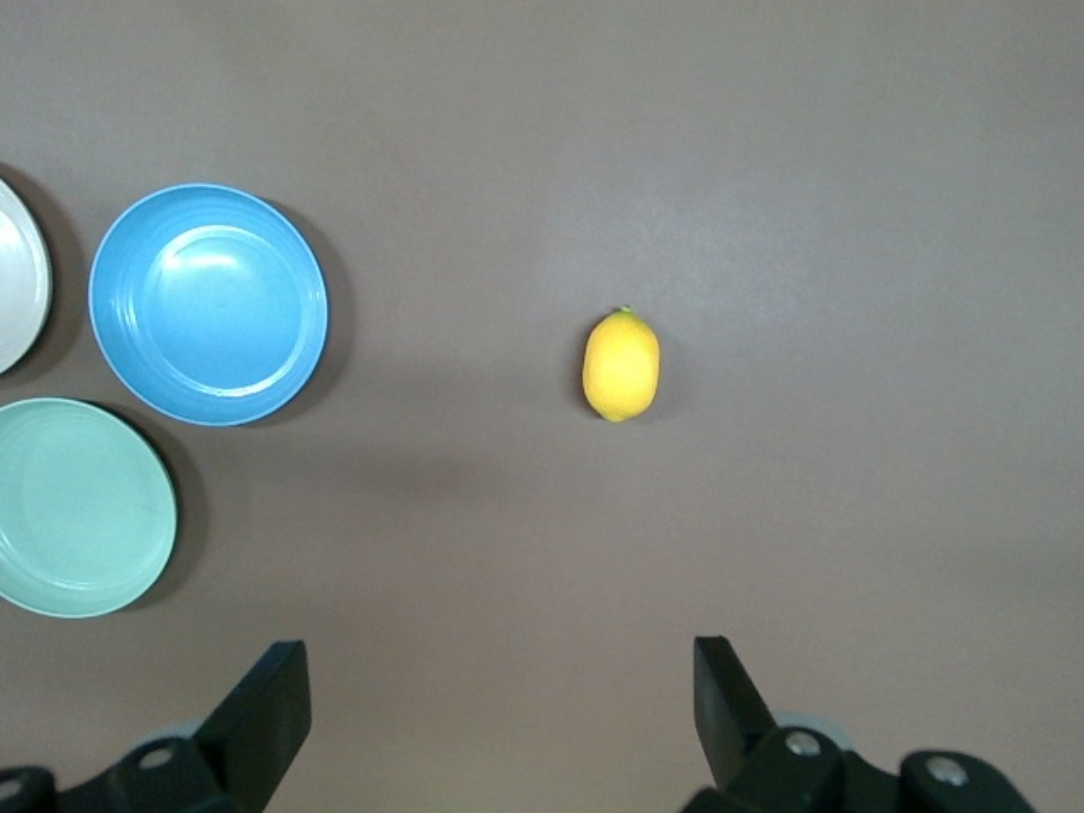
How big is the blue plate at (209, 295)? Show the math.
True size ≈ 19.7 cm
Opposite edges: (120, 216), (296, 392)
Apparent size = √((296 - 120)² + (392 - 216)²) = 249 px
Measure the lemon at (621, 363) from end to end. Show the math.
True size ≈ 9.0 cm
Opposite edges: (617, 421), (625, 308)
Apparent size = √((625 - 617)² + (421 - 308)²) = 113 px
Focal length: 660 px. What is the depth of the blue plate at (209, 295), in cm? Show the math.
Depth = focal length · true size / apparent size = 660 · 19.7 / 249 = 52.2 cm
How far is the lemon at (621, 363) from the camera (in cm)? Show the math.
Depth = focal length · true size / apparent size = 660 · 9.0 / 113 = 52.6 cm
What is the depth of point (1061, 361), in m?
0.559
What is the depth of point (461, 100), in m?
0.537
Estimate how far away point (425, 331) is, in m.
0.564
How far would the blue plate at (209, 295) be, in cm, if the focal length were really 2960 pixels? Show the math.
Depth = focal length · true size / apparent size = 2960 · 19.7 / 249 = 234.2 cm
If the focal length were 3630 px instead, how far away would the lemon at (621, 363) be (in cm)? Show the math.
Depth = focal length · true size / apparent size = 3630 · 9.0 / 113 = 289.1 cm
